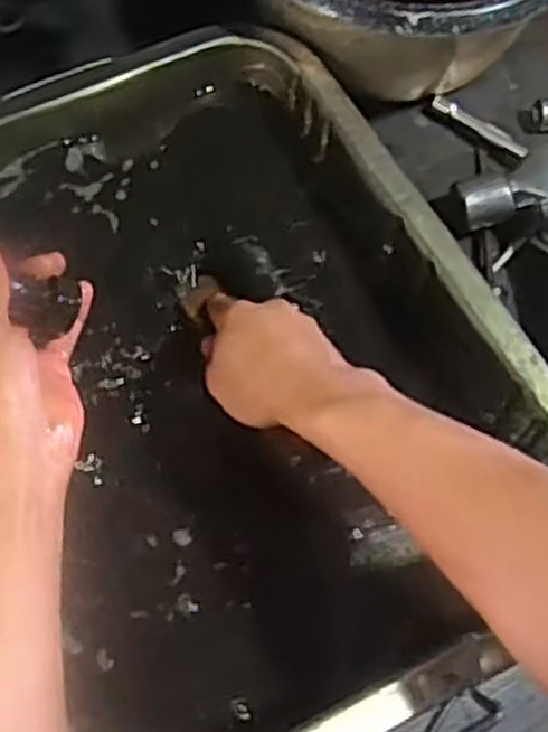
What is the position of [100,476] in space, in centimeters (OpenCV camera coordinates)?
(-11.5, 7.2, 57.7)

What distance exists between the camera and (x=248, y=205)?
67.2 cm

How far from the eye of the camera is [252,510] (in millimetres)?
576

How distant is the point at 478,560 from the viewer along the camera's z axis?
1.418ft

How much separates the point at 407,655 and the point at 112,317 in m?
0.29

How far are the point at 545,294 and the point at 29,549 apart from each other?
46.5 cm

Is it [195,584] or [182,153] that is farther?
[182,153]

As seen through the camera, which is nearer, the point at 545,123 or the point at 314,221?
the point at 314,221

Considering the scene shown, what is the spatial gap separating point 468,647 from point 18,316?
310 mm

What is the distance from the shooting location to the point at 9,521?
410mm

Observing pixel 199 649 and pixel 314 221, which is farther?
pixel 314 221

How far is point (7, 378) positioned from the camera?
1.432 feet

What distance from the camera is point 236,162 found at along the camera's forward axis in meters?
0.69

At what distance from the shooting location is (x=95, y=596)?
1.816 feet

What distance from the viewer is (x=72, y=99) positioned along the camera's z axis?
25.55 inches

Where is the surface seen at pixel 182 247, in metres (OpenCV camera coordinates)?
(-0.069, -0.089, 0.657)

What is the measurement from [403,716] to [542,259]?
1.256 feet

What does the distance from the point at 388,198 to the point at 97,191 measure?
0.22 meters

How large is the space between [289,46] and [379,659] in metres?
0.45

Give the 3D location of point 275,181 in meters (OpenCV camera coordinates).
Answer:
(0.001, -0.144, 0.687)

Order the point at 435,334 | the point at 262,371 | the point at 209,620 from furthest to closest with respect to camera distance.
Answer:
the point at 435,334
the point at 209,620
the point at 262,371

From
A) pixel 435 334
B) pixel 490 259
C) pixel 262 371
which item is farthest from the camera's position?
pixel 490 259

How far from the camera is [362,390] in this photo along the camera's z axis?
473mm
